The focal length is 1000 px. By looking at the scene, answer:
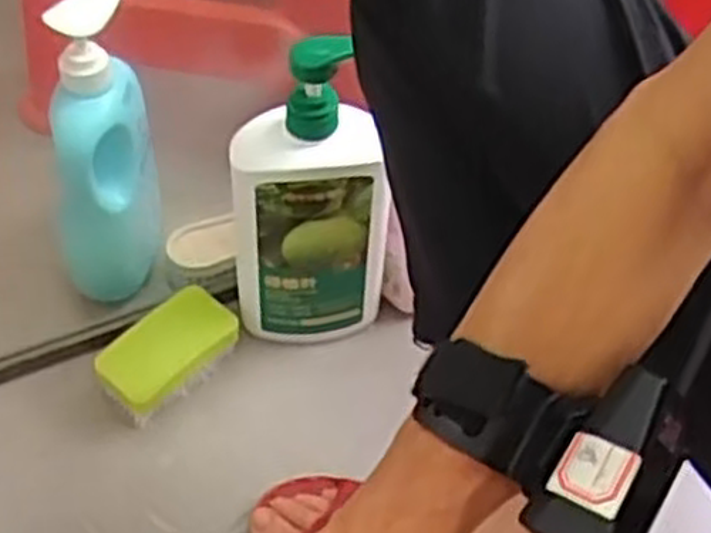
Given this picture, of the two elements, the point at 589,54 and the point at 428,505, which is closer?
the point at 428,505

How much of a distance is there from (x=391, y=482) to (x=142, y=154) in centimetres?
42.5

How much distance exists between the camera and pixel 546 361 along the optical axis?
0.372 metres

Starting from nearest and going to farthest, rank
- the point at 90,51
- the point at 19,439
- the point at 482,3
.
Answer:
the point at 482,3, the point at 90,51, the point at 19,439

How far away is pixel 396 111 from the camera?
48.8 centimetres

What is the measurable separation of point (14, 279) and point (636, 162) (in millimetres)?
635

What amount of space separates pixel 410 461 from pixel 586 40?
8.50 inches

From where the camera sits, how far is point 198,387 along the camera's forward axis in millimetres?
776

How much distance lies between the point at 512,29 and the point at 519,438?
0.633 feet

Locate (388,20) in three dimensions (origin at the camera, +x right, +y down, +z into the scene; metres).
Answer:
(0.016, -0.120, 0.485)

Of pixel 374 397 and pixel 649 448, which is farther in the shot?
pixel 374 397

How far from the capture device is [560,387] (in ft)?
1.226

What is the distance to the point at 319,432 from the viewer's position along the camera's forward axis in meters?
0.758

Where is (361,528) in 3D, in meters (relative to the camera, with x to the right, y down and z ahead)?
(0.002, 0.094, 0.371)

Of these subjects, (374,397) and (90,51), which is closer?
(90,51)

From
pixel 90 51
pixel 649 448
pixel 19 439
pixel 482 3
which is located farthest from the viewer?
pixel 19 439

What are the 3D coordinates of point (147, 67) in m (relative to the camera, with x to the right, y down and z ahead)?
(-0.175, -0.168, 0.824)

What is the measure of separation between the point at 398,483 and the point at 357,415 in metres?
0.397

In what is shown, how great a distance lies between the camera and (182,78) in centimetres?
83.1

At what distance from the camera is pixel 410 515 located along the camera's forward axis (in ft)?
1.188

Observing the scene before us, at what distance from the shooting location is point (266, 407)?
77.1cm

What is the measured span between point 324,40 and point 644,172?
0.296 m

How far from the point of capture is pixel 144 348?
737 millimetres
